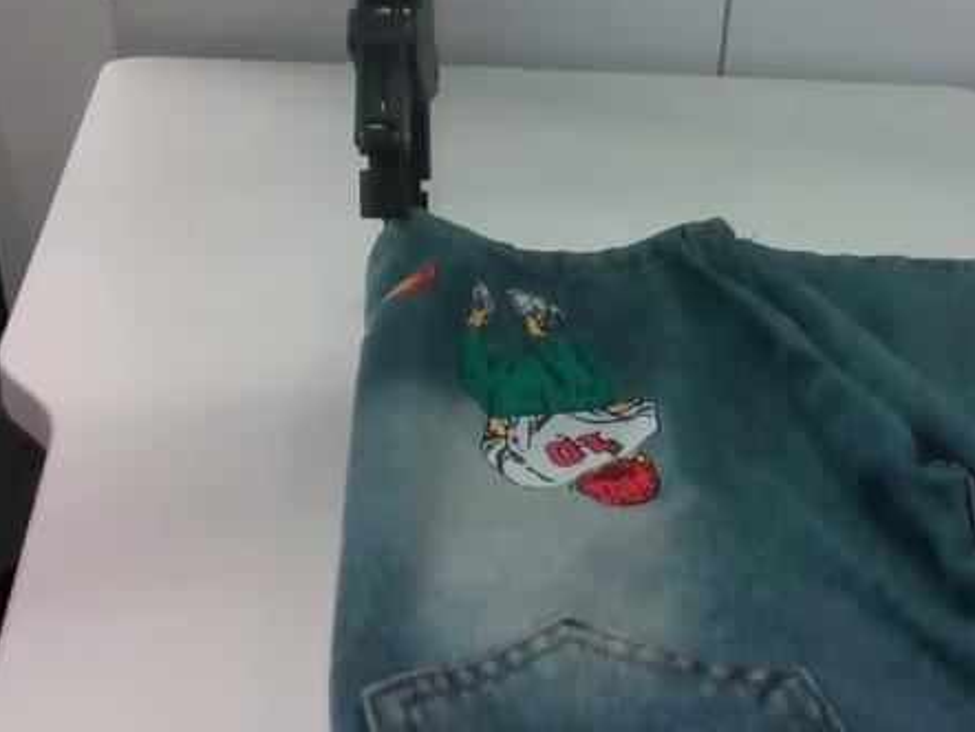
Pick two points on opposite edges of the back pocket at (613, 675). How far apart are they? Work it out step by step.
True size ≈ 10.9 cm
Endpoints: (400, 675), (808, 675)
Size in pixels = 808 - 400 = 408 px
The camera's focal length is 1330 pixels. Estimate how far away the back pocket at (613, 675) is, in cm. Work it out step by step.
Depth = focal length * true size / size in pixels = 1330 * 10.9 / 408 = 35.5 cm
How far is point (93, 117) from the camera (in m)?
0.718
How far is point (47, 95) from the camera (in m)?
1.560
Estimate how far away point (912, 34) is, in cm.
96.5
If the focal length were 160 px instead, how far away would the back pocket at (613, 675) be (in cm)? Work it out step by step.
Depth = focal length * true size / size in pixels = 160 * 10.9 / 408 = 4.3 cm
